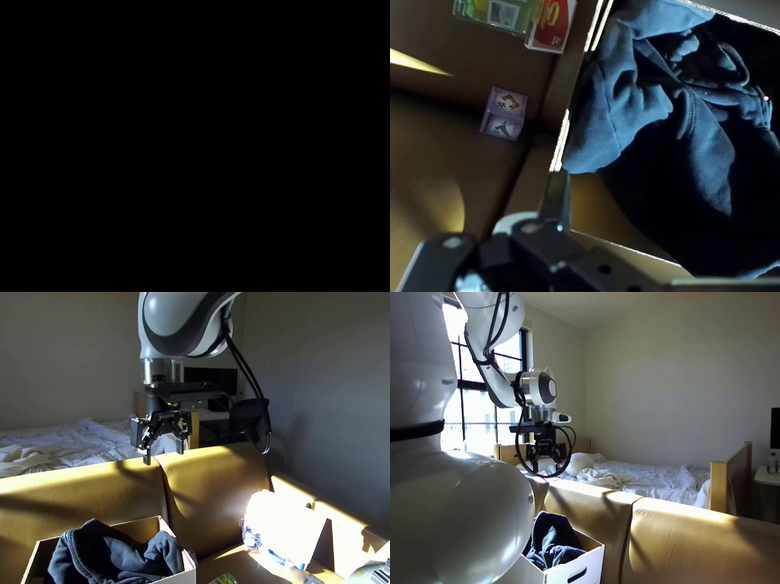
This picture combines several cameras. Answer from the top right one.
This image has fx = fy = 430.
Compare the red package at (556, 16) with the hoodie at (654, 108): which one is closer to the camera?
the hoodie
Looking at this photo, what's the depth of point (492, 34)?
roughly 71.5 centimeters
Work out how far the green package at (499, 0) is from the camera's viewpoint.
roughly 67.2 centimeters
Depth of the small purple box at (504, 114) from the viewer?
roughly 74.2 centimeters
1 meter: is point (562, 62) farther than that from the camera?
no
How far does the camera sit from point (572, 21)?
roughly 72.1 centimeters
